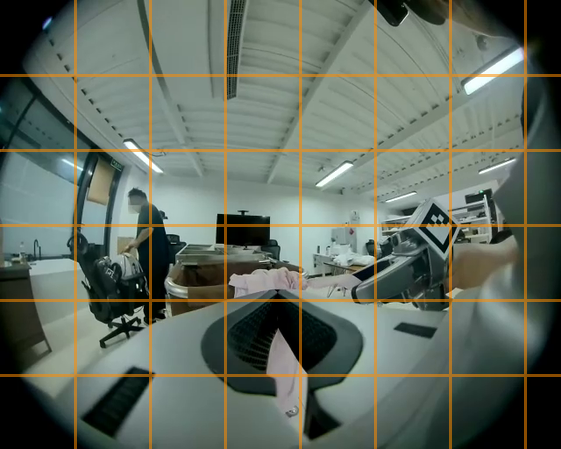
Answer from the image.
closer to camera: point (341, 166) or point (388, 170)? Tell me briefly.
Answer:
Looks like point (341, 166).
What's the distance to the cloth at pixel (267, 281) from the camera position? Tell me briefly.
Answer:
Depth: 0.29 m.
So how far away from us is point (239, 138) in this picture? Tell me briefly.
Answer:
Somewhere near 2.19 m.
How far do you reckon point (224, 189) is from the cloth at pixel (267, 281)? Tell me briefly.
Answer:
Roughly 3.56 m in a straight line.
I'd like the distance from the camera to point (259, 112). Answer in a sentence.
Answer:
I'd estimate 1.62 m.
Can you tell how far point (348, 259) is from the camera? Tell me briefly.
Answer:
Looks like 2.04 m.
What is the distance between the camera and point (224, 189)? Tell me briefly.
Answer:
3.39 m from the camera.
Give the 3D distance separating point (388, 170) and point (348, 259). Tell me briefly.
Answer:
roughly 2.93 m
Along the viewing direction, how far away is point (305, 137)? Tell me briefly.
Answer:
Around 2.15 m.
